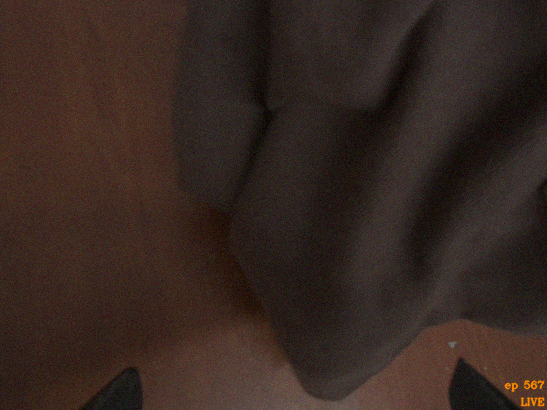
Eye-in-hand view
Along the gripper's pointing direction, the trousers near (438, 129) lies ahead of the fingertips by 1.2 inches.
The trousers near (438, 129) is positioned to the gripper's right.
